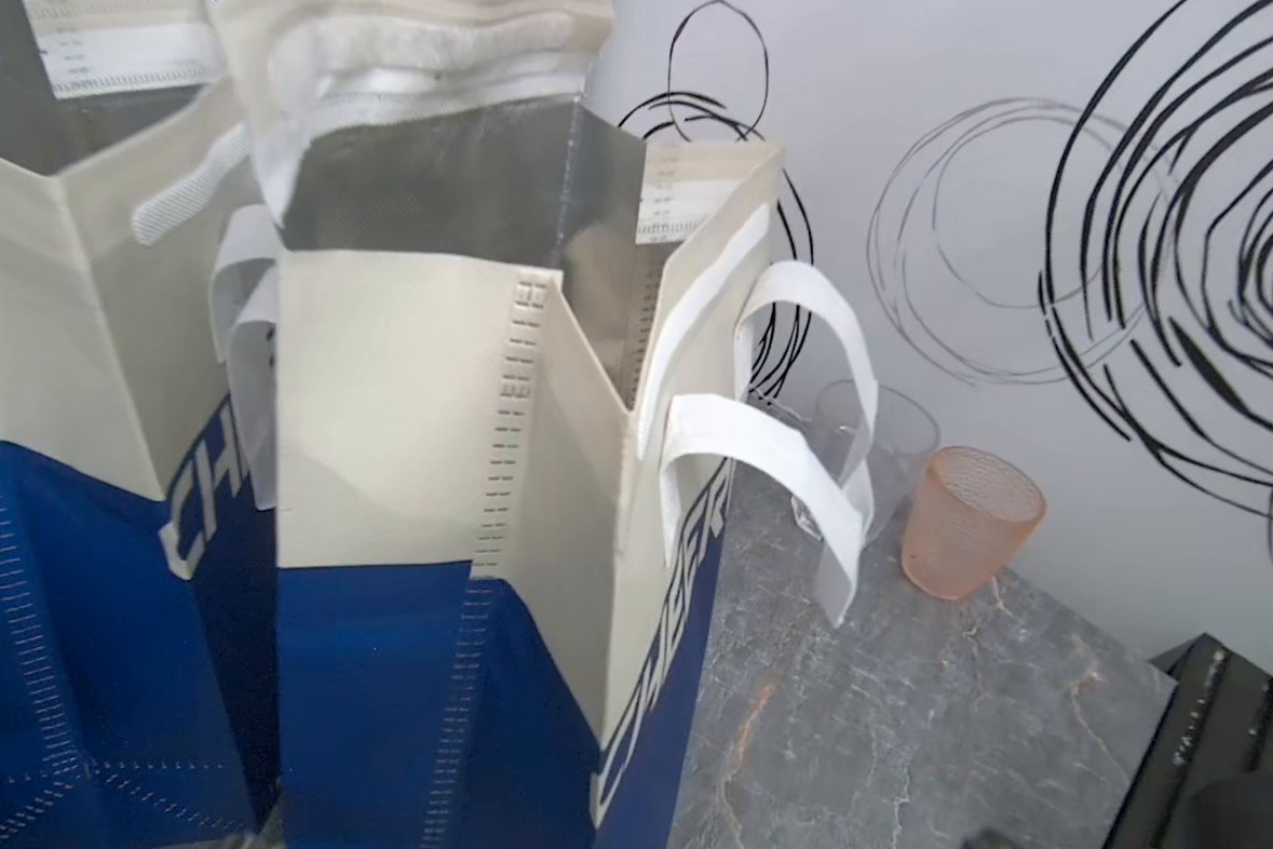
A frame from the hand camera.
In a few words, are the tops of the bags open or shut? They are open.
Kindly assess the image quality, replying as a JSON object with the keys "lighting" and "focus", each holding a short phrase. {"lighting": "soft and fairly even", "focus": "slightly soft"}
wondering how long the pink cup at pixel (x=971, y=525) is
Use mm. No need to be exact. 97 millimeters
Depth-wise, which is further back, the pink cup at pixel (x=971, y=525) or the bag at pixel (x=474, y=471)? the pink cup
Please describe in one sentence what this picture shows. Two blue and cream bags with silvery linings and white handles stand beside a clear cup and a pinkish-orange cup on a grey marbled surface, in front of a pale wall decorated with scribbled circles.
